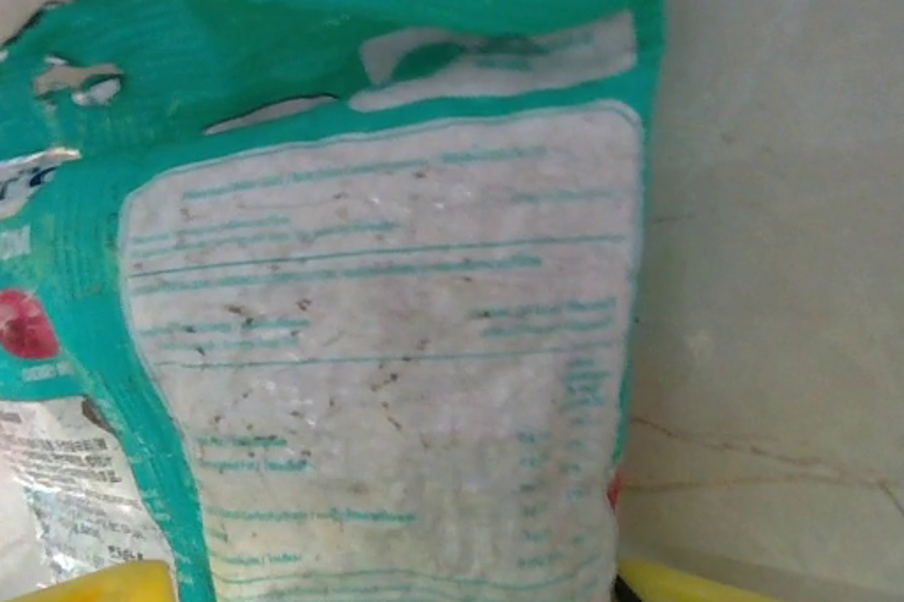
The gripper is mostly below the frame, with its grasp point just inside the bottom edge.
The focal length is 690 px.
<question>What planar move lines the claw up with the teal packet @ (279,234), no forward motion, in inches? Round it. Return JSON. Count right and down as positive.</question>
<answer>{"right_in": 0, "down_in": -2}</answer>
